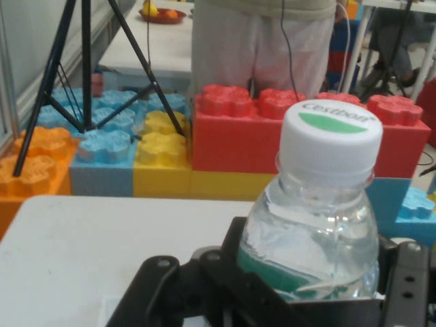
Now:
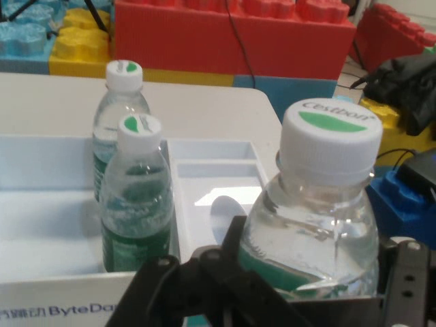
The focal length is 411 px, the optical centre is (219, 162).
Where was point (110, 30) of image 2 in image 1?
[186, 134]
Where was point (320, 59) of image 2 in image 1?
[393, 159]
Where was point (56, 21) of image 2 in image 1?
[137, 124]
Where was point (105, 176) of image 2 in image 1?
out of view
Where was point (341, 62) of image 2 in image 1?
[416, 161]
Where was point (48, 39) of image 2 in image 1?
[131, 143]
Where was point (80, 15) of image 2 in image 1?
[159, 118]
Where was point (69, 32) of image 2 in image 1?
[151, 138]
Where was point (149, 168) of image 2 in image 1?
out of view
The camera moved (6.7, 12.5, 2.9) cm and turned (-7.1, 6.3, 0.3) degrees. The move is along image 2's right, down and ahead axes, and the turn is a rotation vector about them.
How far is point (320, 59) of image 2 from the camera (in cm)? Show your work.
Same point in image 1: (393, 159)
Lens distortion: small
With the camera's turn undone = (393, 159) rotated by (7.1, -6.3, -0.3) degrees = (343, 108)
Parallax in y = 108 - 59 = 49 px
Pixels from centre = 108 - 162 = -54 px
Depth = (focal length × move down - pixels from centre × move ahead) / parallax = (411 × 12.5 - (-54) × 2.9) / 49 = (5137.5 - (-156.6)) / 49 = 5294.1 / 49 = 108.0 cm
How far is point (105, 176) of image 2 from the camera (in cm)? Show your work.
Same point in image 1: out of view, so can't triangulate
Depth ≈ 32.7 cm
